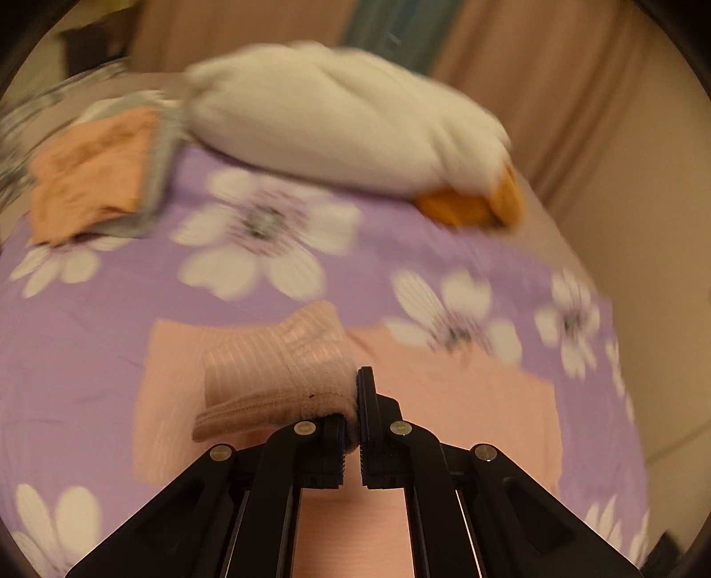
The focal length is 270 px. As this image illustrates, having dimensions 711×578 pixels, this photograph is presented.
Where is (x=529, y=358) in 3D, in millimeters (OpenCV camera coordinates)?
(274, 83, 362)

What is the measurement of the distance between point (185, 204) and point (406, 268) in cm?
34.3

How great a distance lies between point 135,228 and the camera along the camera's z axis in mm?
276

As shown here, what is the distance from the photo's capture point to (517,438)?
25.7cm

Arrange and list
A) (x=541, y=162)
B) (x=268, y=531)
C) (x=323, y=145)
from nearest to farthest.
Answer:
(x=268, y=531) → (x=323, y=145) → (x=541, y=162)

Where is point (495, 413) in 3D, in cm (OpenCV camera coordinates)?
(16.9, 13.0, 28.0)

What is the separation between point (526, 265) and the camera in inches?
15.94

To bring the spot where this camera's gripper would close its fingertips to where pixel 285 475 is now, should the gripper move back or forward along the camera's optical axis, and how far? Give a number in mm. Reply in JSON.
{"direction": "back", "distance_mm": 74}

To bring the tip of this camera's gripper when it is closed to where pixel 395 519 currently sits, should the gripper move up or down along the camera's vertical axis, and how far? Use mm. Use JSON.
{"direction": "down", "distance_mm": 146}

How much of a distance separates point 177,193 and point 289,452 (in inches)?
16.57

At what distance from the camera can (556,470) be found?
0.758 feet

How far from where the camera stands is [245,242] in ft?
1.087

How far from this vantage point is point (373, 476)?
6.6cm

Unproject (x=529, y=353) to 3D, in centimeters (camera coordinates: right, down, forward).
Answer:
(27.8, 7.7, 36.9)

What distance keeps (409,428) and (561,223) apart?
1.579 meters

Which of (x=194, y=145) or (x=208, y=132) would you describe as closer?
(x=208, y=132)

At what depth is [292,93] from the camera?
9.86 inches

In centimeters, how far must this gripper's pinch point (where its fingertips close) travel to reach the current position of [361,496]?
13.4

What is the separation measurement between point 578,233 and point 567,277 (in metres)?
0.923

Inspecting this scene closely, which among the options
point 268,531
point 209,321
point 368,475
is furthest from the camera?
point 209,321

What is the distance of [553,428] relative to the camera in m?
0.272

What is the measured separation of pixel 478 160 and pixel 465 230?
5.22 inches

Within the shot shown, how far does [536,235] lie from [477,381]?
1.644 ft

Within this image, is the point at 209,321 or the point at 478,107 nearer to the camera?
the point at 209,321

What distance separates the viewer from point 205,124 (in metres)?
0.293

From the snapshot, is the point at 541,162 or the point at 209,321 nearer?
the point at 209,321

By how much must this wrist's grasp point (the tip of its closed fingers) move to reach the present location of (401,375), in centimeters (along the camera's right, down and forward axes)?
(5.0, 3.9, 15.1)
